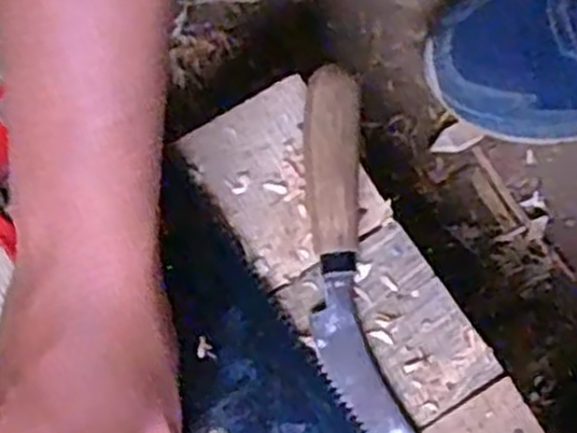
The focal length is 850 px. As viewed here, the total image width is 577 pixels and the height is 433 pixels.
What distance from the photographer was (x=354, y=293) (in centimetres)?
40.1

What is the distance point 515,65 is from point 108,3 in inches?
11.84

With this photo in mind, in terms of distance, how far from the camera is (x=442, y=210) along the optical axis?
20.76 inches

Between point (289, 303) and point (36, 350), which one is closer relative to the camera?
point (36, 350)

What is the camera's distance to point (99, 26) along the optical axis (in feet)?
0.872

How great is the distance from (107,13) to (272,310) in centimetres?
17.5

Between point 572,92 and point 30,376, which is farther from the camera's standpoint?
point 572,92

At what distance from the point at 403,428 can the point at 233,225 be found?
0.124 m

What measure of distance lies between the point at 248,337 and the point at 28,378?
0.378ft

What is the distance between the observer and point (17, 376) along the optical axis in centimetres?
30.2

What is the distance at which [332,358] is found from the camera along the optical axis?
0.390 meters

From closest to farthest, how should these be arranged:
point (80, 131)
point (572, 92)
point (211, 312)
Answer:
point (80, 131)
point (211, 312)
point (572, 92)

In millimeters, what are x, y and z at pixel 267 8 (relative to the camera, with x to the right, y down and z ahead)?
(-14, -134, 558)

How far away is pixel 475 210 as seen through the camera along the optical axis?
1.730 feet

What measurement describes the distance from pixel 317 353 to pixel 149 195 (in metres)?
0.131

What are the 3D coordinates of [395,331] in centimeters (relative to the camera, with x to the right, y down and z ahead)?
(5.1, 5.4, 40.2)

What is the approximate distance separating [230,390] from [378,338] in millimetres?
74

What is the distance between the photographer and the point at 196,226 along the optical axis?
40.5cm

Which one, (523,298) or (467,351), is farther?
(523,298)

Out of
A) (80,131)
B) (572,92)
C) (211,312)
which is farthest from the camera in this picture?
(572,92)

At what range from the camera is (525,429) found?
0.391m

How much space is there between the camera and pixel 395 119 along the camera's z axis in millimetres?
544

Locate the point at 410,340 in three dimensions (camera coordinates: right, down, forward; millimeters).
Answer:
(58, 59, 402)
